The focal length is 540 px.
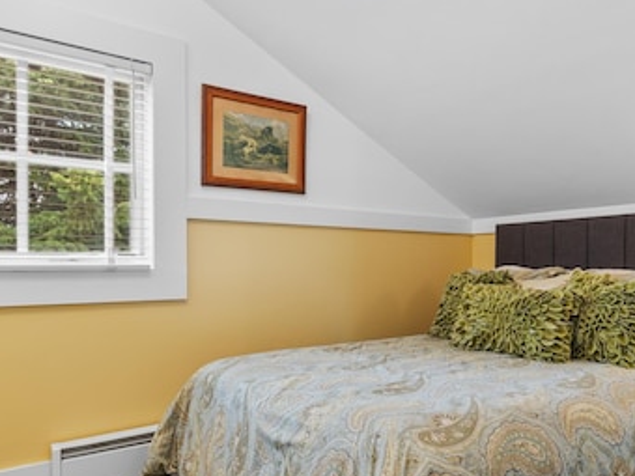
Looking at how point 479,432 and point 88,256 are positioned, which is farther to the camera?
point 88,256

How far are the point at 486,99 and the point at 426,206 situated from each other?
1023 millimetres

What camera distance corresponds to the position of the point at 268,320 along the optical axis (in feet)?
9.12

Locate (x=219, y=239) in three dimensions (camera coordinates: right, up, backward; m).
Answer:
(-0.44, -0.02, -2.69)

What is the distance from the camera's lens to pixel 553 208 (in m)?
3.00

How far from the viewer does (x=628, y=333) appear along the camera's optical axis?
175cm

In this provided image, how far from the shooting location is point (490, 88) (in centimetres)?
234

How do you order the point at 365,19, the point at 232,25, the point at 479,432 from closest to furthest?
the point at 479,432 < the point at 365,19 < the point at 232,25

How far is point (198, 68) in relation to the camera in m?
2.69

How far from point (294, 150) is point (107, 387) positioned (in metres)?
1.40

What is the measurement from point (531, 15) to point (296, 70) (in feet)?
4.31

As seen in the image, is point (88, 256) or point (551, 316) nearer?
point (551, 316)

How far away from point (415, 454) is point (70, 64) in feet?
7.10

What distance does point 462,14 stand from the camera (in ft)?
6.71

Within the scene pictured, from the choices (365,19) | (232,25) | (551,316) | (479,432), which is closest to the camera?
(479,432)

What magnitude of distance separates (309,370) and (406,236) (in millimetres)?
1615

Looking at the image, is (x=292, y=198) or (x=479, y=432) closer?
(x=479, y=432)

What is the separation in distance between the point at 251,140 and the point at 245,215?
1.22ft

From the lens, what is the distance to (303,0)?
2424 mm

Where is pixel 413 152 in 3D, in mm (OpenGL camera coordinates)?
(567, 491, -3076)

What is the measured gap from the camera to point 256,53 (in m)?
2.83

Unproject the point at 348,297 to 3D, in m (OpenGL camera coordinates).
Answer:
(0.19, -0.34, -3.01)

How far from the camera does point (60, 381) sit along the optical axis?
2361 millimetres
